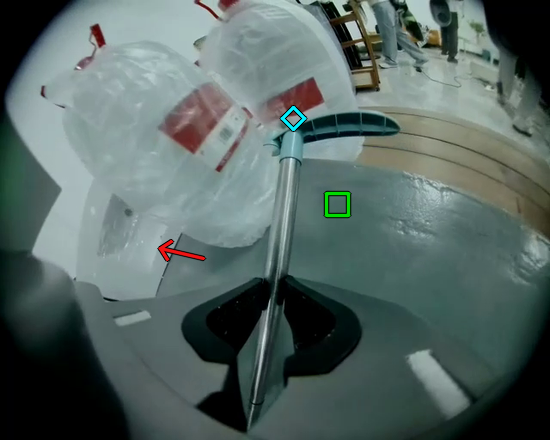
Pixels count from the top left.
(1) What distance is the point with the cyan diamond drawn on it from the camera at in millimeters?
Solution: Close to 236mm.
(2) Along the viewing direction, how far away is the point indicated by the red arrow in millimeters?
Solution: 546mm from the camera.
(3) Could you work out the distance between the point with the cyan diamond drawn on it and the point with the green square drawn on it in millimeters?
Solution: Looks like 203mm.
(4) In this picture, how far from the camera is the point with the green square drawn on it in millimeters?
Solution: 206mm, roughly.
